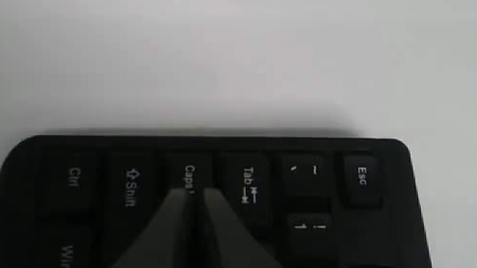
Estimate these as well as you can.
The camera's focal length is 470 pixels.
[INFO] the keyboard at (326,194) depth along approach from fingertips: 3 cm
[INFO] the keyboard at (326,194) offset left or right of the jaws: 4 cm right
